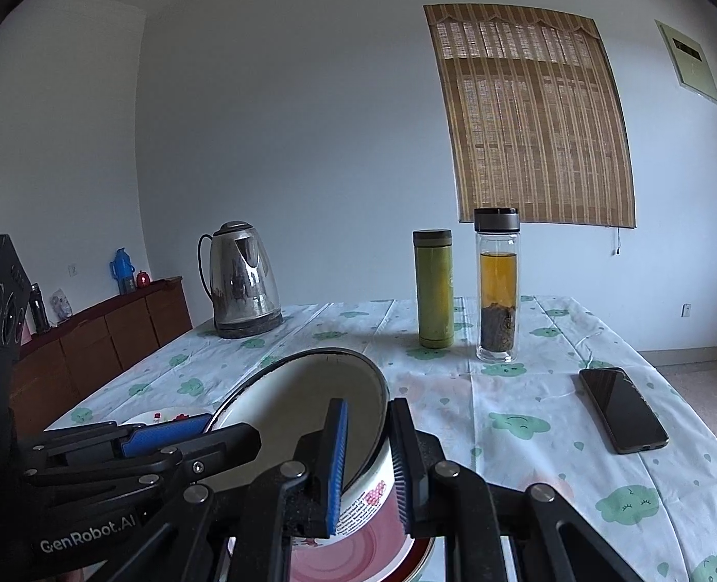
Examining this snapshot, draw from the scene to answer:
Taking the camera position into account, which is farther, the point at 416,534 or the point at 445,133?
the point at 445,133

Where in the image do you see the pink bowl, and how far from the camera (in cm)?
[361, 559], 15.1 cm

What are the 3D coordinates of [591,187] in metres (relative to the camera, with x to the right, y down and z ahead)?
(1.343, -0.655, 1.412)

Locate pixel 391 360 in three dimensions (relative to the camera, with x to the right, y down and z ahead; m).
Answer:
(0.049, 0.103, 0.459)

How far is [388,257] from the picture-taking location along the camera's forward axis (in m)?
1.82

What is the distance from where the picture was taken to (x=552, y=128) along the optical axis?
1.41 m

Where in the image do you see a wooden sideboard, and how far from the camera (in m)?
(103, 332), 1.560 m

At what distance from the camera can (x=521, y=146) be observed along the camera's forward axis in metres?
1.50

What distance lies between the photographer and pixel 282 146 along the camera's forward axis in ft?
5.94

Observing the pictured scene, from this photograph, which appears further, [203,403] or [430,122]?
[430,122]

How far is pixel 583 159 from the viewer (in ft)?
4.55

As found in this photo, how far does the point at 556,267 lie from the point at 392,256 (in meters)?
0.98

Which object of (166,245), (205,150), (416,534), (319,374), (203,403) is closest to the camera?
(416,534)

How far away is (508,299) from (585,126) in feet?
5.84

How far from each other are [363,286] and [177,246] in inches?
61.77

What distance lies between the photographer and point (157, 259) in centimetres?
235.0

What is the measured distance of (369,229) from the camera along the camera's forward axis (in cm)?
181.1

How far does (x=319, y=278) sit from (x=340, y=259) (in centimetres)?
18.7

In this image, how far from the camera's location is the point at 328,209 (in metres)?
1.84

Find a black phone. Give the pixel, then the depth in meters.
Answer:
[624, 409], 0.241 meters
